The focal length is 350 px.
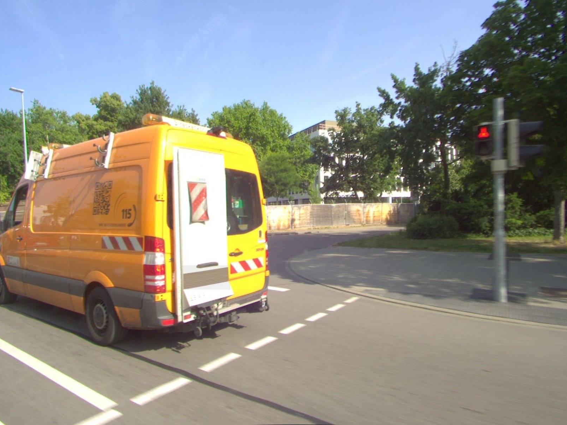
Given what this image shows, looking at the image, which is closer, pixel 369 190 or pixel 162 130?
pixel 162 130

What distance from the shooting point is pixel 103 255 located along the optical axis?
4.20m

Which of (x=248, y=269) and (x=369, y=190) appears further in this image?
(x=369, y=190)

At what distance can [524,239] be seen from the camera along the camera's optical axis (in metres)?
16.0

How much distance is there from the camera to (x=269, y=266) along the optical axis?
5.07 meters

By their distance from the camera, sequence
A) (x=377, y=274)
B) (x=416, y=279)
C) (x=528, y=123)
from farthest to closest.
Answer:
1. (x=377, y=274)
2. (x=416, y=279)
3. (x=528, y=123)

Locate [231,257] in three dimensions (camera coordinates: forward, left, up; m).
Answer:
(4.09, 0.60, -0.50)

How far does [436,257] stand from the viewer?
466 inches

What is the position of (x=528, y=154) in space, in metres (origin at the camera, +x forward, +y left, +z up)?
(5.56, -3.99, 0.91)

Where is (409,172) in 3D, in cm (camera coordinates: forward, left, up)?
(1942, -709, 218)

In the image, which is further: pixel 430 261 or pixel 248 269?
pixel 430 261

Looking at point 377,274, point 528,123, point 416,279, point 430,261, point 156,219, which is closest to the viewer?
point 156,219

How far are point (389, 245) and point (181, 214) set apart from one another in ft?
47.1

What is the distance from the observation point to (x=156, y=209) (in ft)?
12.0

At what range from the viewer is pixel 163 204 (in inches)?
143

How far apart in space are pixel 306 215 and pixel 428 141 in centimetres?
1574

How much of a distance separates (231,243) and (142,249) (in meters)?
0.95

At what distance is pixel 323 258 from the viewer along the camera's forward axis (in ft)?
40.6

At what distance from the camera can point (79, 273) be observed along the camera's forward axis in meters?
4.54

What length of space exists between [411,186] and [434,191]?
2922 millimetres

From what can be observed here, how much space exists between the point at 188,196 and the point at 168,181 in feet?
1.01

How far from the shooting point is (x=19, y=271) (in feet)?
18.8

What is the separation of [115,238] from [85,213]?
853 mm
